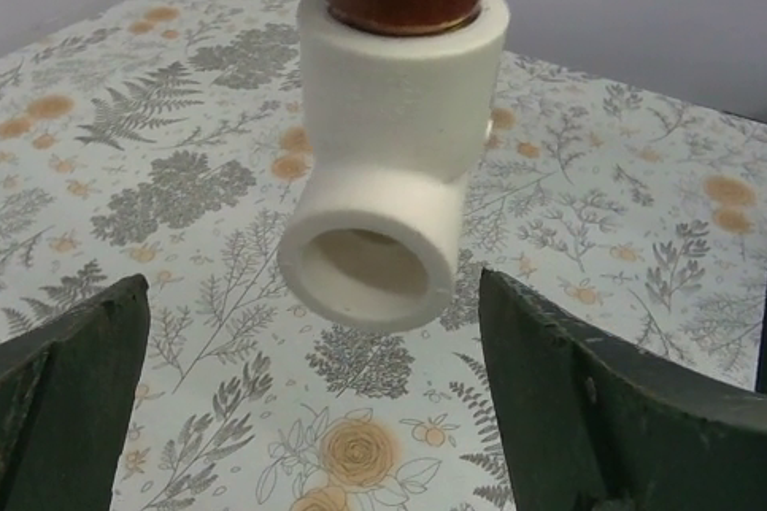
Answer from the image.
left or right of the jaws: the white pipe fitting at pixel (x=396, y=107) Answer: Right
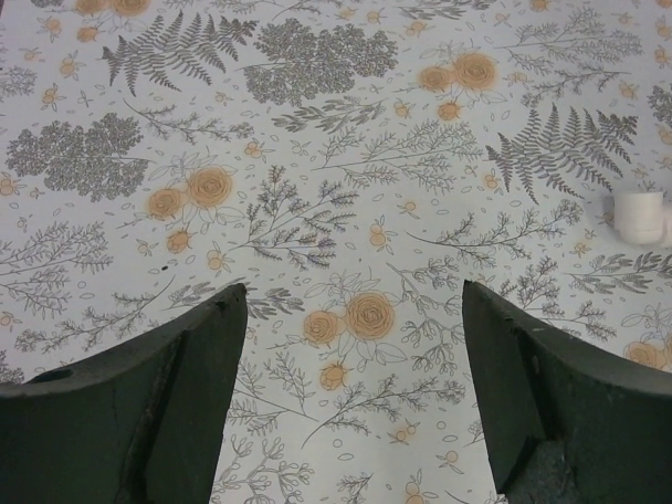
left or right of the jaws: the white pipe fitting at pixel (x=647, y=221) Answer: Right
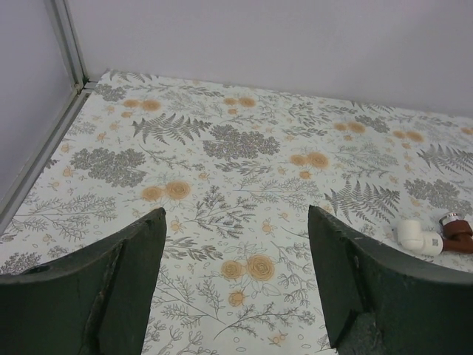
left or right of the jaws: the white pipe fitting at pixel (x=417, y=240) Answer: Right
